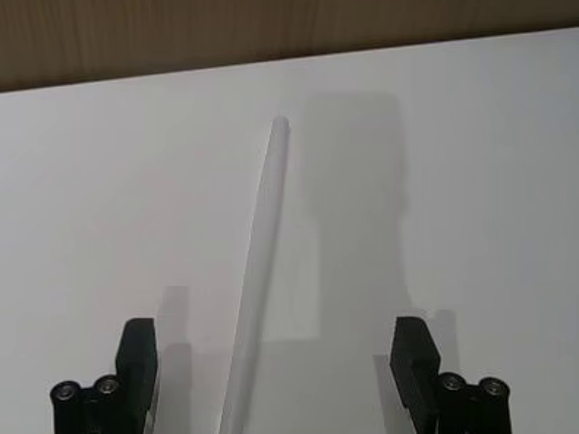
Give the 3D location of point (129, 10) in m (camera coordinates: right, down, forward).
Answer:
(-0.078, -0.100, 0.275)

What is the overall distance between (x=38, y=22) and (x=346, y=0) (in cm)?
16.1

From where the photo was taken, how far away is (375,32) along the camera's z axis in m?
0.340

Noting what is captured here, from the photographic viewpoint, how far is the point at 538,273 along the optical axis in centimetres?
22.2

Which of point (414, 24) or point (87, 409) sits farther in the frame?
point (414, 24)

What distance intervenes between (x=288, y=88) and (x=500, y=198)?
107mm

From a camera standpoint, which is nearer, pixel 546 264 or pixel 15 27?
pixel 546 264

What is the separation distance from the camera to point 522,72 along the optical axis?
1.004ft

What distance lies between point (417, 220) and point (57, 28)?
0.188 m

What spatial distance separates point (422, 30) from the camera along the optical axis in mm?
351

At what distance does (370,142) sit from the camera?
257mm

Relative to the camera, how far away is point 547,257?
22.7cm

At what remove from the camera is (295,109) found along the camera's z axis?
26.6 centimetres

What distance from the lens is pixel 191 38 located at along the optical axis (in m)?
0.298

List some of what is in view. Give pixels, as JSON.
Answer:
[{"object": "straw", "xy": [260, 258]}]

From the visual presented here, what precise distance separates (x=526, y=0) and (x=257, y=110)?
20.9 centimetres

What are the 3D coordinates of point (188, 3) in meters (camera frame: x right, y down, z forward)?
(-0.050, -0.106, 0.284)

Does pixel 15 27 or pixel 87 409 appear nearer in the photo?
pixel 87 409
